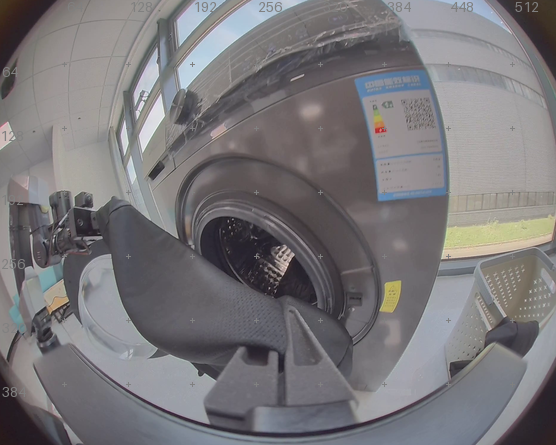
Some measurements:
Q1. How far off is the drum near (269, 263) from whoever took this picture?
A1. About 25.3 inches.

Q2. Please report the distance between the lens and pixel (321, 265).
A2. Roughly 7.6 inches.

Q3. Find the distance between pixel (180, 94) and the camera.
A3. 6.8 inches.

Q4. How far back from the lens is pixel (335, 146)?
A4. 5.0 inches, roughly.

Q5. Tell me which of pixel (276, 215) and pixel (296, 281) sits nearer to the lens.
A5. Going with pixel (276, 215).

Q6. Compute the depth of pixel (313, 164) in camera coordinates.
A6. Its depth is about 5.7 inches.

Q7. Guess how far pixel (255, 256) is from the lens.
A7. The depth is 25.1 inches.

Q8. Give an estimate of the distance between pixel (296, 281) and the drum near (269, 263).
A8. Best guess: 6.5 inches.

